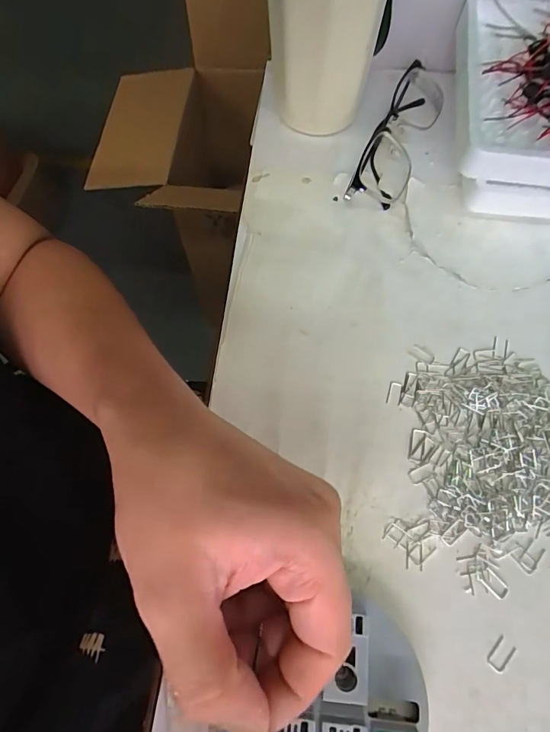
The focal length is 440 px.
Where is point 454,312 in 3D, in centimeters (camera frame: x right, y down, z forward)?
(12.5, -3.7, 30.8)

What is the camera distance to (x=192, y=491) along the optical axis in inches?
6.04

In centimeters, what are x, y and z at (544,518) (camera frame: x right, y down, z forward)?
(15.4, 8.7, 25.3)

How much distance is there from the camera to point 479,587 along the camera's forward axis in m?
0.242

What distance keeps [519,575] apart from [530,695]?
0.055 meters

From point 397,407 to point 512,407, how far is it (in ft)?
0.234

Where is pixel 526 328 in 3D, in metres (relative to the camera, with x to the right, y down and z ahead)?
(0.171, -0.026, 0.302)

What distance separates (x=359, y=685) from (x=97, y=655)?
9.24 inches

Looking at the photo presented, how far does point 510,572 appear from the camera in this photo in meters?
0.245

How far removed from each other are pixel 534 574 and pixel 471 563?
0.034 metres

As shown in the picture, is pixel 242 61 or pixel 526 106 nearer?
pixel 526 106

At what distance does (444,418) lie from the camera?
27.8 centimetres

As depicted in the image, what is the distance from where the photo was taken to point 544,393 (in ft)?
0.928

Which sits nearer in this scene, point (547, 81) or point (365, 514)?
point (365, 514)

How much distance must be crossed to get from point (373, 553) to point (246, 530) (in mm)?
131

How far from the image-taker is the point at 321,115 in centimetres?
36.0

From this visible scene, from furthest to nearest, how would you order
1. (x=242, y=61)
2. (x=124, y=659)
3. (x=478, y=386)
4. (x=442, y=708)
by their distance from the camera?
(x=242, y=61) > (x=124, y=659) > (x=478, y=386) > (x=442, y=708)

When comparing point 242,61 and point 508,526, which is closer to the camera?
point 508,526

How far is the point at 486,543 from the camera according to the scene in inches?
9.84

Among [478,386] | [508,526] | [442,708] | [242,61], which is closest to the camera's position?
[442,708]

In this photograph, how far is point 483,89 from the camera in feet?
1.033

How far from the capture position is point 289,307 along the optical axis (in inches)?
12.17

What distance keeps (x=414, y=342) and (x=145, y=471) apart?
0.205 m
